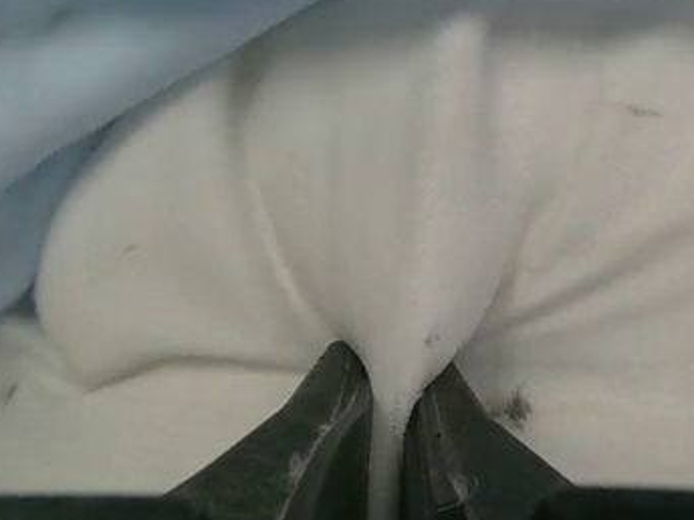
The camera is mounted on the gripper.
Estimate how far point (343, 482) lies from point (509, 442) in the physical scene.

2.1 cm

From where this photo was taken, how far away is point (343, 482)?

9.0 cm

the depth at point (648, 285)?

17.2 cm

